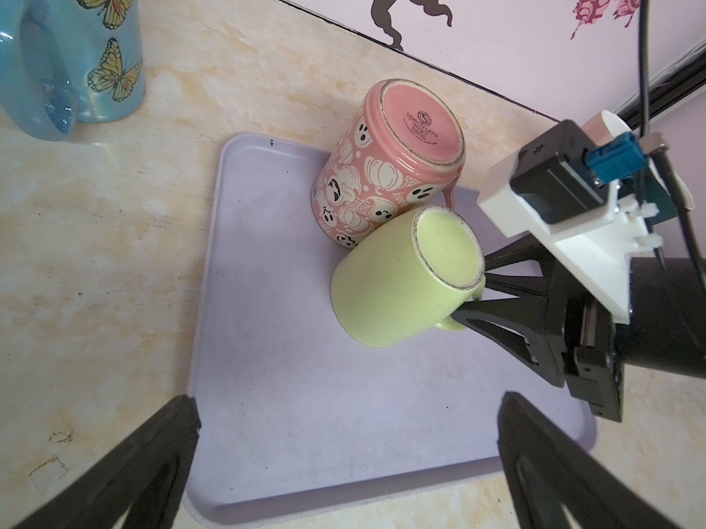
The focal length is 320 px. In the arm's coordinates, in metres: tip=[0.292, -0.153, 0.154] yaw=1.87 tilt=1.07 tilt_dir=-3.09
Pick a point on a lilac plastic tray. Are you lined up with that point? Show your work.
Lilac plastic tray: at (337, 424)
Going straight down, the gripper lands at: (257, 427)
Error right in the image ≈ 0.056 m
Error up in the image ≈ 0.003 m
Image right, in the arm's axes = (cos(yaw), sin(yaw)) = (cos(1.87), sin(1.87)) = (-0.295, 0.956)
Image up, in the arm's axes = (-sin(yaw), cos(yaw)) = (-0.956, -0.295)
Move = error right × image right + error up × image up = 0.056 × (-0.295, 0.956) + 0.003 × (-0.956, -0.295) = (-0.019, 0.053) m
New position = tip + move = (0.292, -0.153) + (-0.019, 0.053) = (0.273, -0.100) m
Length of the move = √((-0.019)² + 0.053²) = 0.056 m
Lined up (within 0.02 m)? 0.056 ≥ 0.02, so no
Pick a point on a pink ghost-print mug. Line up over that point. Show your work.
Pink ghost-print mug: at (397, 159)
Going straight down, the gripper lands at: (257, 427)
Error right in the image ≈ 0.050 m
Error up in the image ≈ 0.138 m
Image right, in the arm's axes = (cos(yaw), sin(yaw)) = (cos(1.87), sin(1.87)) = (-0.295, 0.956)
Image up, in the arm's axes = (-sin(yaw), cos(yaw)) = (-0.956, -0.295)
Move = error right × image right + error up × image up = 0.050 × (-0.295, 0.956) + 0.138 × (-0.956, -0.295) = (-0.147, 0.007) m
New position = tip + move = (0.292, -0.153) + (-0.147, 0.007) = (0.145, -0.146) m
Length of the move = √((-0.147)² + 0.007²) = 0.147 m
Lined up already (within 0.02 m)? 0.147 ≥ 0.02, so no
